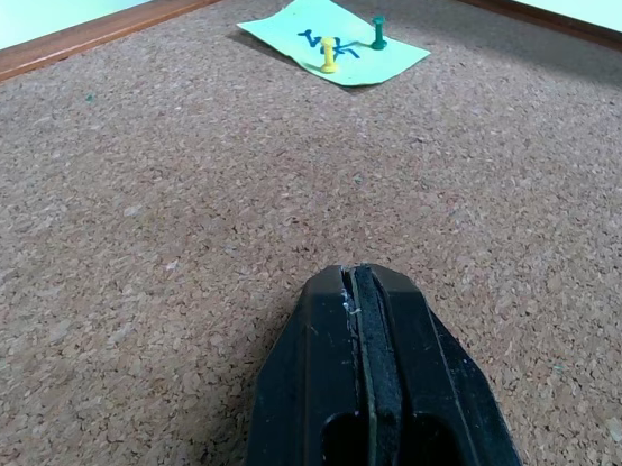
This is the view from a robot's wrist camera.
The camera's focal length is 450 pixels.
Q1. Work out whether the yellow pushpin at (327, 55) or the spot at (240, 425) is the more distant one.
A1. the yellow pushpin at (327, 55)

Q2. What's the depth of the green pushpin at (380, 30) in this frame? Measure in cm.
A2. 20 cm

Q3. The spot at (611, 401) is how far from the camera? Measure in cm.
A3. 9 cm

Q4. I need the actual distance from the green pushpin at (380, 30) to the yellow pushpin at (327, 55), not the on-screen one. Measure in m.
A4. 0.03 m

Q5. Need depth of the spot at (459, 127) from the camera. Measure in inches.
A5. 6 in

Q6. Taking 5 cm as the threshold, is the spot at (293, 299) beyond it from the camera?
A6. yes

